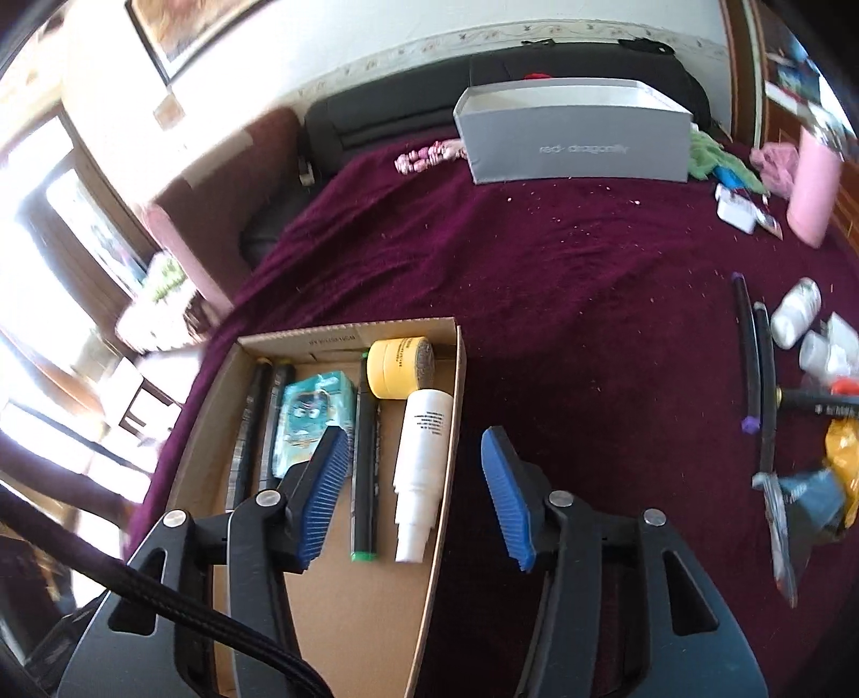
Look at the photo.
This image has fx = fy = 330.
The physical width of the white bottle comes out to 2.7 centimetres.
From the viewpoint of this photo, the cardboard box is 17.5 centimetres away.
